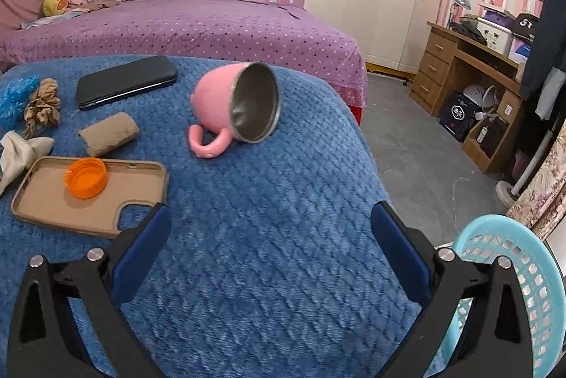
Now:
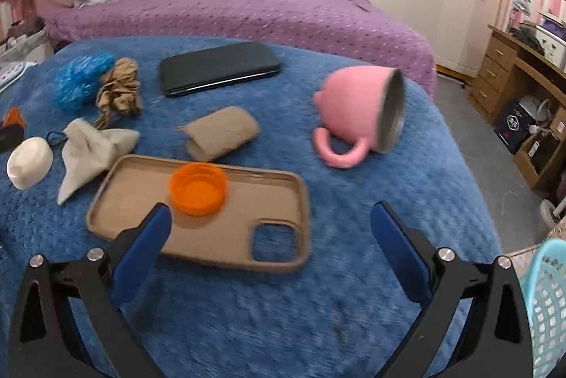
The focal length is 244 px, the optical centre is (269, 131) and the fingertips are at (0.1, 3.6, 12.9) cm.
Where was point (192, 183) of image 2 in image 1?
[84, 174]
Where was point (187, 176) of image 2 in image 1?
[80, 169]
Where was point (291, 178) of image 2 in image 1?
[157, 167]
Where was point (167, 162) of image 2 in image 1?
[69, 160]
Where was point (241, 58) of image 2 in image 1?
[144, 71]
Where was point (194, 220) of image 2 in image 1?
[81, 202]
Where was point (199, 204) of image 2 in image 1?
[86, 189]
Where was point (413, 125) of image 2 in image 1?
[297, 116]
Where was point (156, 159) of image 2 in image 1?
[61, 158]
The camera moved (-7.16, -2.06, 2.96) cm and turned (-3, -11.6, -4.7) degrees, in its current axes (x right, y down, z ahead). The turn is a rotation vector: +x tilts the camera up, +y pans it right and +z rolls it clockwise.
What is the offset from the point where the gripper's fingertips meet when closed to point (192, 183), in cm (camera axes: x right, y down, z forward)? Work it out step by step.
Same point in image 1: (84, 174)
Lens distortion: too large to triangulate
Depth ≈ 16.0 cm
Right of the camera ≈ -5.3 cm
Down from the camera ≈ 3.5 cm
From the fingertips = (right, down, depth) - fingertips = (-5.3, 3.5, 16.0) - (0.1, 3.6, 12.9) = (-5.4, -0.1, 3.1) cm
Between the fingers? no
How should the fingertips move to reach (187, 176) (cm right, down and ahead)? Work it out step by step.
Same point in image 1: (80, 169)
Lens distortion: too large to triangulate
Depth ≈ 16.3 cm
Right of the camera ≈ -5.8 cm
Down from the camera ≈ 3.2 cm
From the fingertips = (right, down, depth) - fingertips = (-5.8, 3.2, 16.3) - (0.1, 3.6, 12.9) = (-5.9, -0.4, 3.4) cm
Between the fingers? no
